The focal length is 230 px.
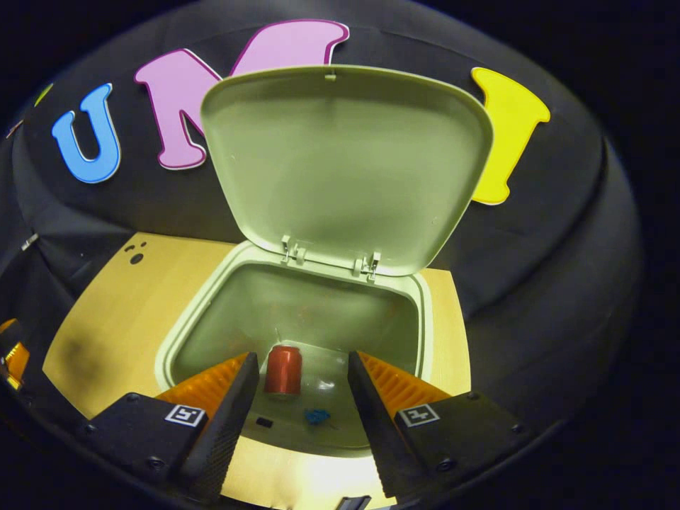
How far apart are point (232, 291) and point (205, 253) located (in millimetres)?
441

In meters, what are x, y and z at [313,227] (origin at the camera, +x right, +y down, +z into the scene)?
(-0.023, -0.027, 0.198)

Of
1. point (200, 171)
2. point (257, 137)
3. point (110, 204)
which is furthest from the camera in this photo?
point (110, 204)

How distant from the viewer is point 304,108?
0.11 meters

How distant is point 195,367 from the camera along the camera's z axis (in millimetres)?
153

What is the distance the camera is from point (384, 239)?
7.36 inches

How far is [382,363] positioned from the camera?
0.422ft

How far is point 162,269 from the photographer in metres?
0.51

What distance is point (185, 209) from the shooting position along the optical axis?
1.520ft

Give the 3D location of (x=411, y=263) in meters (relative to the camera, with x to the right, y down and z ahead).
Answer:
(0.065, 0.009, 0.201)

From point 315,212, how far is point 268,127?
0.278 feet

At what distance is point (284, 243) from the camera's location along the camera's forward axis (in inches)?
8.67

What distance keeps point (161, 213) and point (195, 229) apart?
0.384 feet

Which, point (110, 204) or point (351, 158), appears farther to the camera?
point (110, 204)

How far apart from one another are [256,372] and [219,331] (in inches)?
4.19

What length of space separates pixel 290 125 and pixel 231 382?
175 mm

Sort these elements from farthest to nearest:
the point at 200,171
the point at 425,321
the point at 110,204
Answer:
the point at 110,204, the point at 200,171, the point at 425,321

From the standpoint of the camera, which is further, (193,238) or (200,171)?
(193,238)

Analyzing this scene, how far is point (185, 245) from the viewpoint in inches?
23.50

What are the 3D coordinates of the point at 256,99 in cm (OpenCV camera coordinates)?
(-4.6, -11.1, 10.4)

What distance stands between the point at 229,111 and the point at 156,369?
0.22m

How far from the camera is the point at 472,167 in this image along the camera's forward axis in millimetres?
115

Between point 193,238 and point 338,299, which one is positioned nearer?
point 338,299
